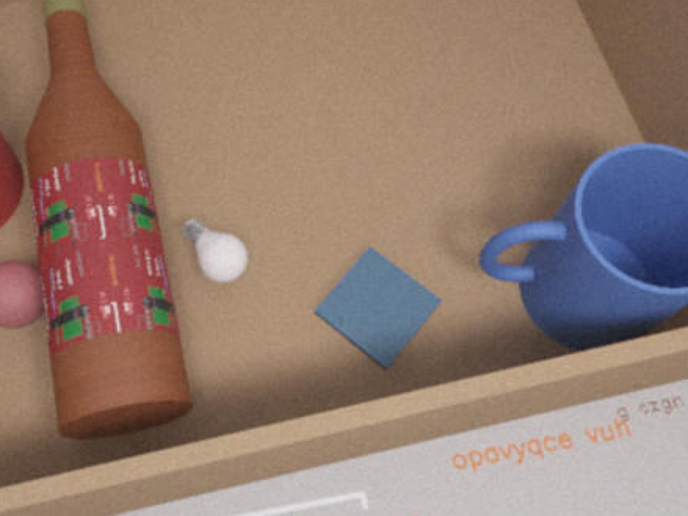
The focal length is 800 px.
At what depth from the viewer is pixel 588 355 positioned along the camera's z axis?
39.6cm

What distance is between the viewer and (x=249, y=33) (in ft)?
1.944

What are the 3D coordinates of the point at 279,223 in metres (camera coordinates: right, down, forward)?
(-0.044, -0.023, 0.538)

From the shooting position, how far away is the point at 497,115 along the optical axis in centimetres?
57.7

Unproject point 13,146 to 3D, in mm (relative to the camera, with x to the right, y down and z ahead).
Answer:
(-236, -79, 548)

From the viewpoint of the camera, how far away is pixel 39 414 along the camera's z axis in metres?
0.484

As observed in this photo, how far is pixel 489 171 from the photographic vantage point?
56.1 centimetres

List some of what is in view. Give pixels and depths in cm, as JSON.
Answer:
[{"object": "tile", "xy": [378, 308], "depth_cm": 51.4}, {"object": "bulb", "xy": [217, 251], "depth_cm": 49.5}]

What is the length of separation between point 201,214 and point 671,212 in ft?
0.946

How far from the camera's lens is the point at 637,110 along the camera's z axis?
22.61 inches

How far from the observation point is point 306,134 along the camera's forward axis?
564 mm

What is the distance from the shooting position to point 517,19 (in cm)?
60.8
